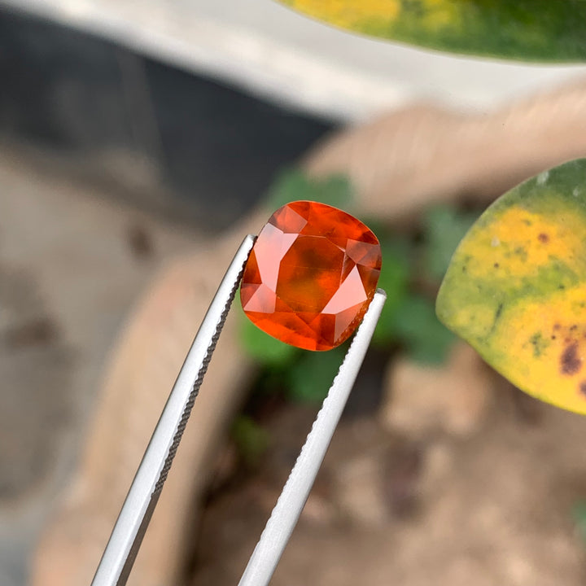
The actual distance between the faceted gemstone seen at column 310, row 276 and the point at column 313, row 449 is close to 1.3 cm.
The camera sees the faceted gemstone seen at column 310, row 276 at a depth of 7.5 cm.
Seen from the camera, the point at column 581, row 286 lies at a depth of 7.7 cm.
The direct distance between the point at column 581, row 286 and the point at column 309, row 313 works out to 2.1 cm.
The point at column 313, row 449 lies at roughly 7.4 cm from the camera.
